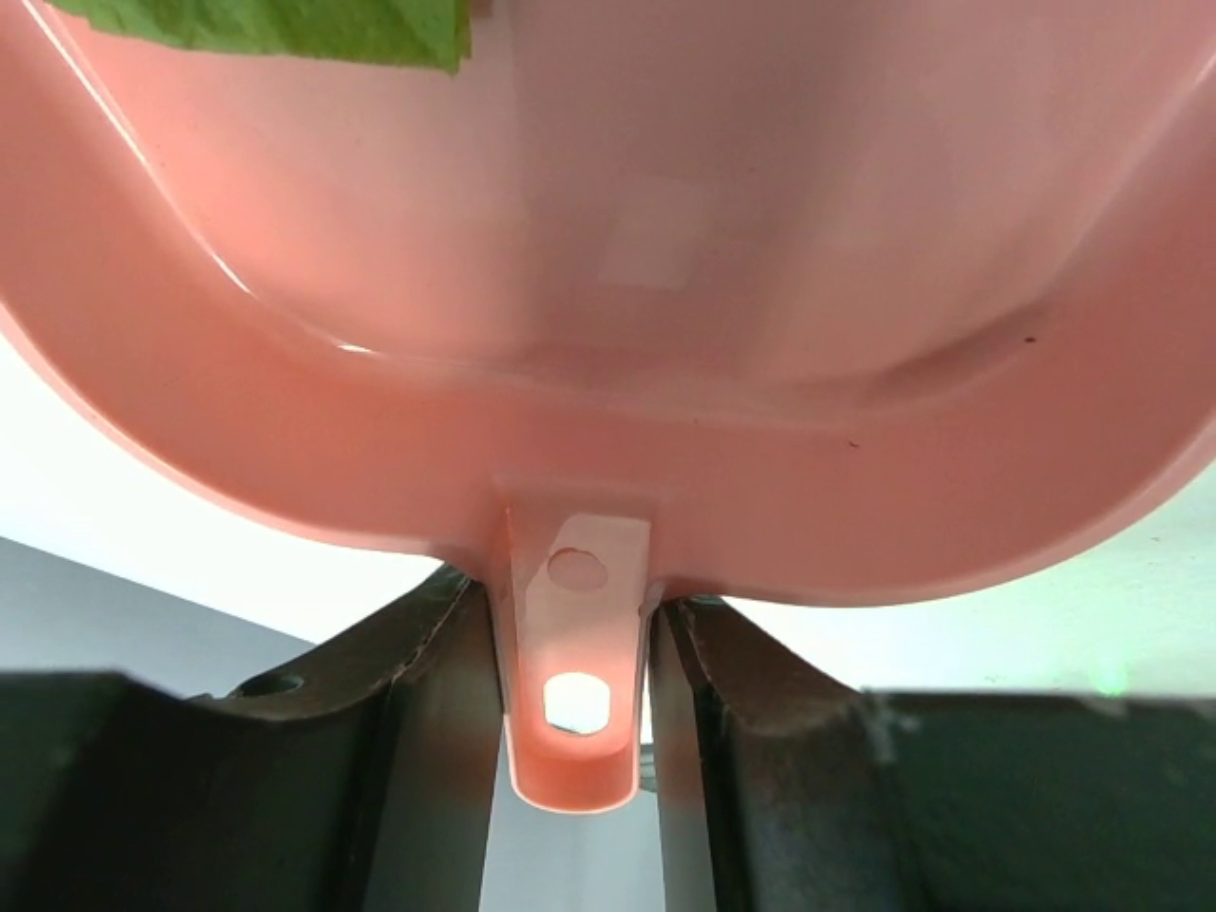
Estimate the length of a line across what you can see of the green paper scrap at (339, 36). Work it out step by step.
Physical size ≈ 3.9 cm
Opposite edges: (122, 36), (470, 36)
Size in the image = 470 - 122 = 348 px
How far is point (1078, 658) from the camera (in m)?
0.196
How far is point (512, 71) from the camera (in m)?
0.085
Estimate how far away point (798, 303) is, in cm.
10.4
